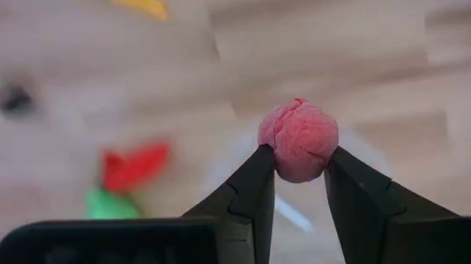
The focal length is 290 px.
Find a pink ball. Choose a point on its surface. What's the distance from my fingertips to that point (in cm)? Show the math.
Where the fingertips would meet: pixel (306, 158), depth ≈ 10.9 cm
Pink ball: pixel (296, 128), depth ≈ 9.6 cm
Ahead = object depth - fingertip depth = 9.6 - 10.9 = -1.3 cm
Right of the fingertips ≈ -0.4 cm
Down from the fingertips ≈ -1.2 cm
Straight-line distance = √(ahead² + right² + down²) = √((-1.3)² + (-0.4)² + (-1.2)²) = 1.8 cm
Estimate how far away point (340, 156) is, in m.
0.094
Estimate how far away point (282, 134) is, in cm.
9.7
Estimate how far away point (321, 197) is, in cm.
29.1
